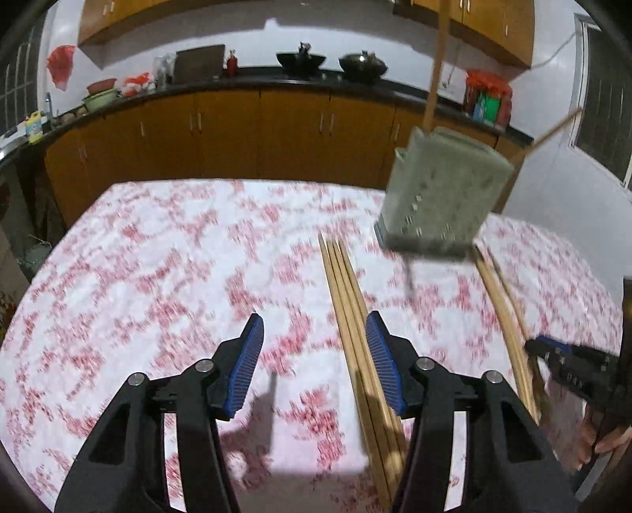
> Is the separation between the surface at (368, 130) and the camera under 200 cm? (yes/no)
Yes
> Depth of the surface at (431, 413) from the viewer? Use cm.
5.2 cm
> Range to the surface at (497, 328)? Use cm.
20.4 cm
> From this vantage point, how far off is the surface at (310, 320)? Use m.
0.199 m
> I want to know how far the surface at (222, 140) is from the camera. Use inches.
48.8 in
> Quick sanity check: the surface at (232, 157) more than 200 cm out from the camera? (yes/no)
No
